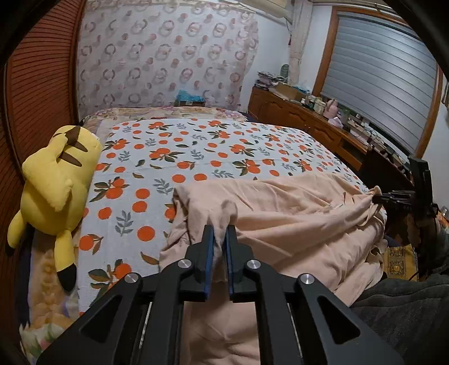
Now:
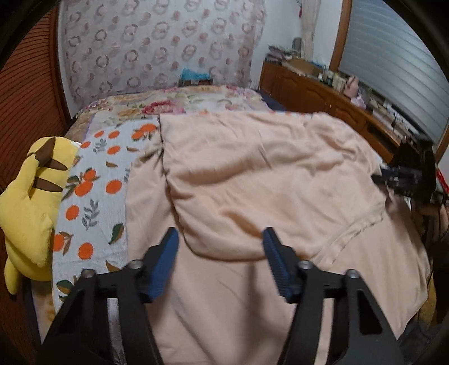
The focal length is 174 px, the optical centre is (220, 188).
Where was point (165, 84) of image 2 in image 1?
[162, 103]
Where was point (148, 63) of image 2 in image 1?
[149, 82]
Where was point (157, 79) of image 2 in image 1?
[156, 97]
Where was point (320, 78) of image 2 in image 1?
[302, 102]
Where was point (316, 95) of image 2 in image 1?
[297, 118]
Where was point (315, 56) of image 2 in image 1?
[299, 81]
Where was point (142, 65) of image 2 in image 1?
[143, 83]
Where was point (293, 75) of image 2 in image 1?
[278, 100]
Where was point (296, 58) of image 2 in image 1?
[282, 83]
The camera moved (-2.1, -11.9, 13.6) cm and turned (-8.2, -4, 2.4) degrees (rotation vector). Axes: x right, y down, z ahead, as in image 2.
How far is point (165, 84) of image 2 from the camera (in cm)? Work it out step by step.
In image 1: (162, 103)
Lens distortion: too large to triangulate
Depth ~ 163.4 cm
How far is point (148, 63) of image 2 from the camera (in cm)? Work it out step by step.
In image 1: (149, 82)
Lens distortion: too large to triangulate
Depth ~ 137.1 cm
